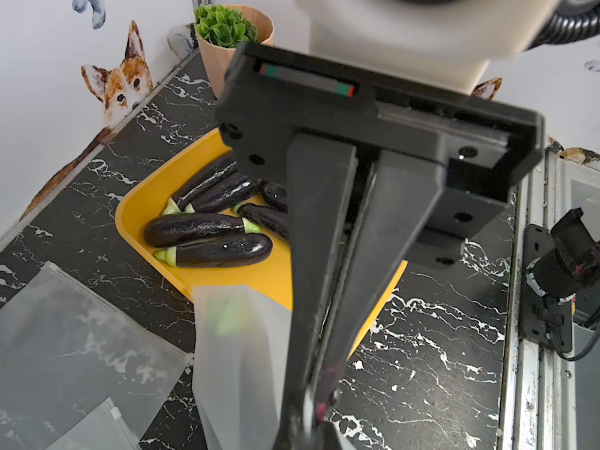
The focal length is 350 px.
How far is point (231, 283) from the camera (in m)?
0.480
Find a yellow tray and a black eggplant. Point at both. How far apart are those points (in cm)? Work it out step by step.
Yellow tray: pixel (183, 167), depth ≈ 51.3 cm
Black eggplant: pixel (173, 230), depth ≈ 47.4 cm
Offset in the image plane ≈ 8.8 cm
Depth offset = 51.3 - 47.4 = 3.9 cm
Straight-line distance = √(offset in the image plane² + depth offset²) = √(8.8² + 3.9²) = 9.6 cm
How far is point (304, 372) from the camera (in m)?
0.089
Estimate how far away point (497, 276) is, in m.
0.535
